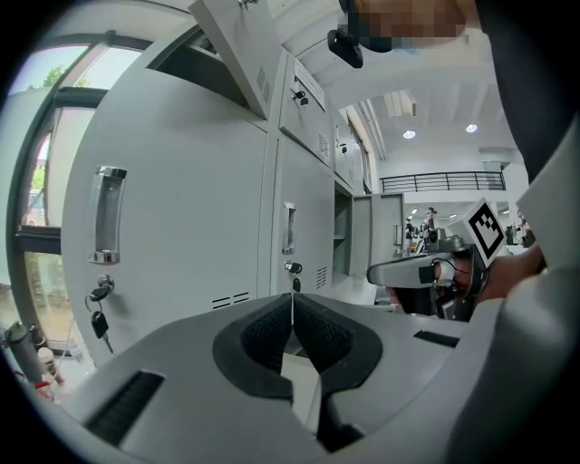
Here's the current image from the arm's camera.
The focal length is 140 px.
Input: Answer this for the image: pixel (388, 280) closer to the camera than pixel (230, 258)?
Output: Yep
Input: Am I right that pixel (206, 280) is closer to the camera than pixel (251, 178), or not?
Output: Yep
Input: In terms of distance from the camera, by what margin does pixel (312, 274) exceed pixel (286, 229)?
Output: Relative to the camera, pixel (312, 274) is deeper than pixel (286, 229) by 0.086 m.
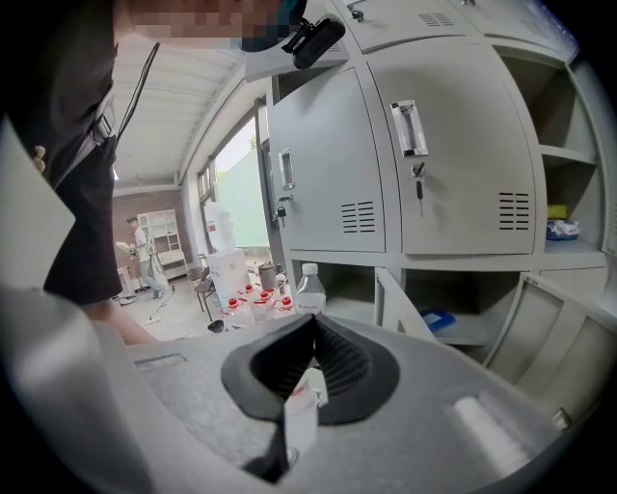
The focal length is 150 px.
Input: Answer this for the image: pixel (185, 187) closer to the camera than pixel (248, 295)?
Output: Nope
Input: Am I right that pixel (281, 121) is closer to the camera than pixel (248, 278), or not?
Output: Yep
